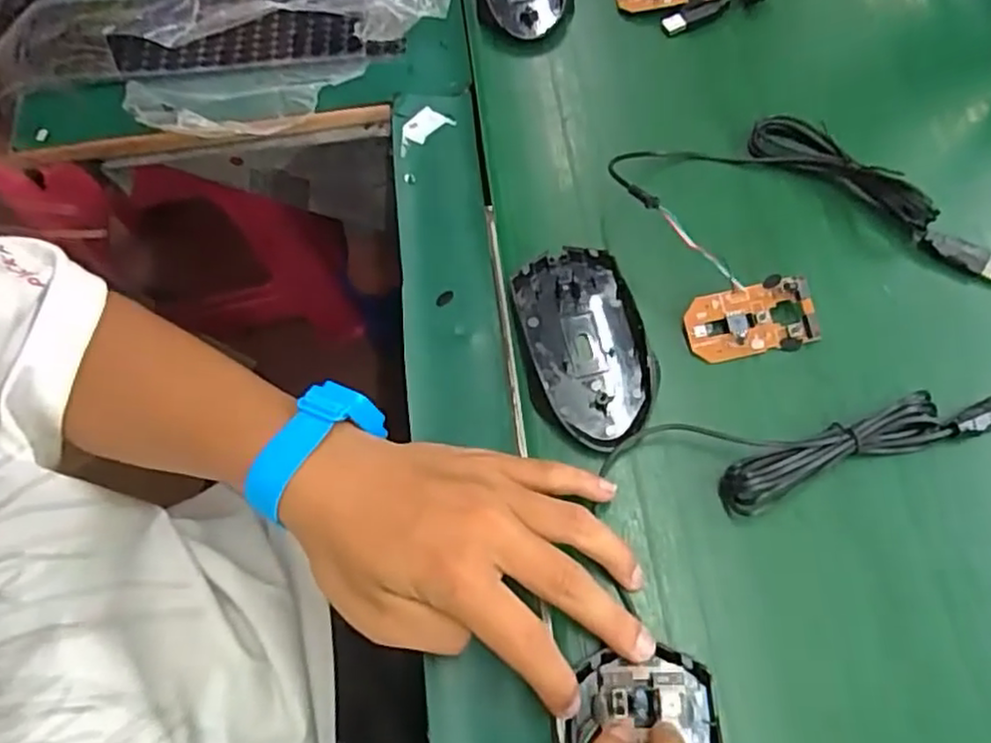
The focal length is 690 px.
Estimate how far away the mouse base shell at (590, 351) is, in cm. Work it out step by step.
Endpoints: (563, 248), (608, 453)
Real size ≈ 11.0 cm
Size in pixels = √((608 - 563)² + (453 - 248)²) = 210 px
Depth = focal length · real size / size in pixels = 690 · 11.0 / 210 = 36.1 cm
